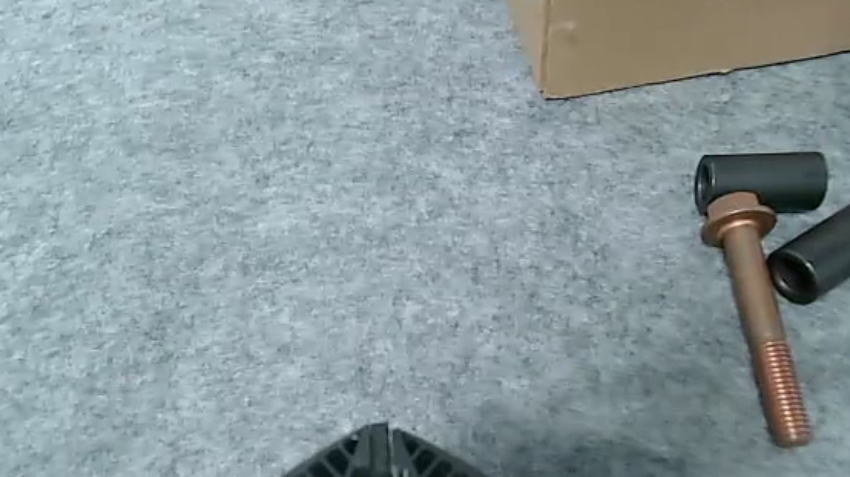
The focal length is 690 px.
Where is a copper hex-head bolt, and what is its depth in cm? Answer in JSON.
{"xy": [735, 226], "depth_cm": 20.4}
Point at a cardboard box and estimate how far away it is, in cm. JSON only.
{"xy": [603, 23], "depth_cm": 22.8}
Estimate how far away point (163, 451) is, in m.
0.20
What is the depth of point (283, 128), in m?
0.26
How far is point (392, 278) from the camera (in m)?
0.22
